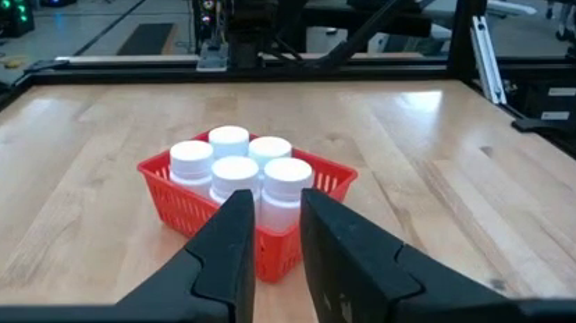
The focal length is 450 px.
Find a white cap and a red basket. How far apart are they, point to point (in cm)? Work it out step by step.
White cap: pixel (288, 170), depth ≈ 34.1 cm
Red basket: pixel (187, 209), depth ≈ 35.4 cm
Offset in the image plane ≈ 8.4 cm
Depth offset = 35.4 − 34.1 = 1.3 cm
Straight-line distance = √(offset in the image plane² + depth offset²) = √(8.4² + 1.3²) = 8.5 cm
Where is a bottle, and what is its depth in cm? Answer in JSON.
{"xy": [192, 152], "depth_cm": 37.2}
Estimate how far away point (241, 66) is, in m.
0.752
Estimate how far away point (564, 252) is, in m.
0.355
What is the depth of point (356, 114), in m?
0.617
